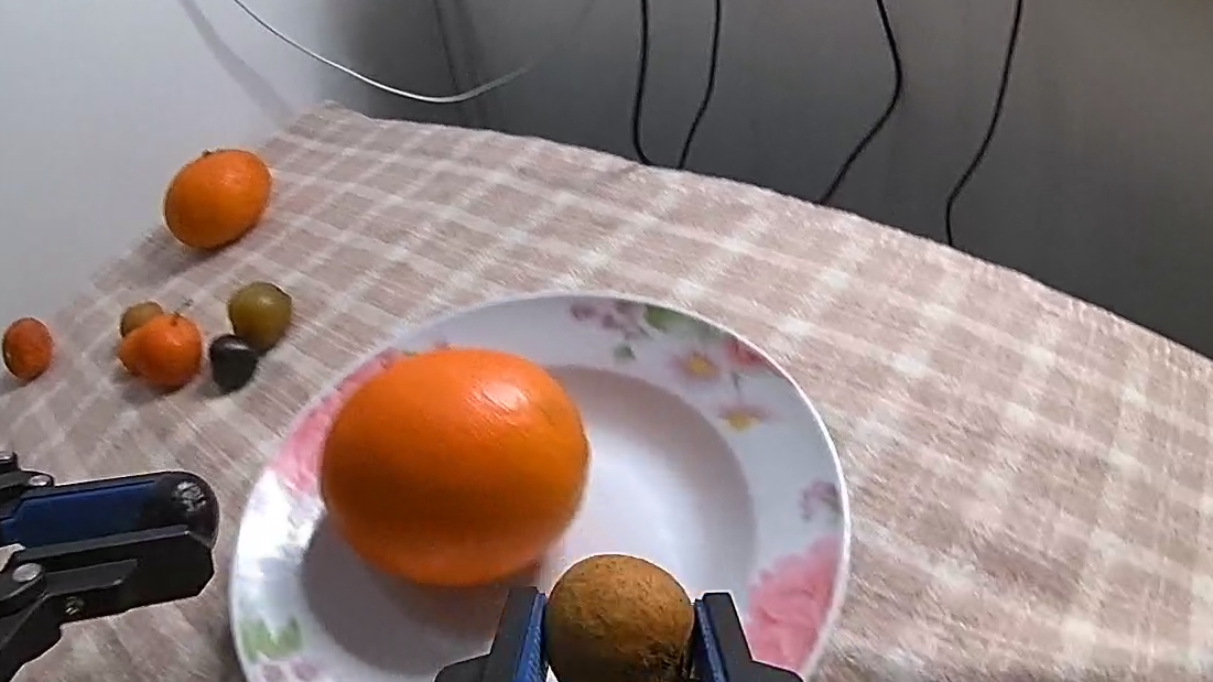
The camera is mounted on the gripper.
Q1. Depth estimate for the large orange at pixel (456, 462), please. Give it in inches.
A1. roughly 6.3 in

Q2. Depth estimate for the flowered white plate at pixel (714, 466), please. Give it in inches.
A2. roughly 8.1 in

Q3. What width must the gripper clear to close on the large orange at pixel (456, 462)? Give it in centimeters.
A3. roughly 7.1 cm

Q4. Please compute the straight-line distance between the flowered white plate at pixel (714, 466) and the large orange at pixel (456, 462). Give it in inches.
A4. roughly 3.2 in

